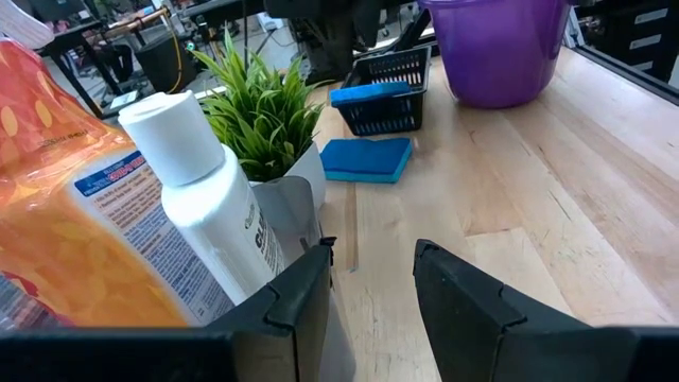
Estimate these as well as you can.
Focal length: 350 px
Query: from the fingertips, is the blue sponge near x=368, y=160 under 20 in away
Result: Yes
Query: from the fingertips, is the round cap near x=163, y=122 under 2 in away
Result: No
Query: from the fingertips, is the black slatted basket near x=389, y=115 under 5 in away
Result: No
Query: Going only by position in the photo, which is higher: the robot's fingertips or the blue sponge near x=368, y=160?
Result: The blue sponge near x=368, y=160
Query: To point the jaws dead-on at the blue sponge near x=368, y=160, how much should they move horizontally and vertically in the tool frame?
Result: 0.7 in to the right, then 1.4 in down
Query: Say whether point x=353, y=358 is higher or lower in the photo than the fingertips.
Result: Lower
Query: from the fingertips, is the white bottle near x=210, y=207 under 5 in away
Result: Yes
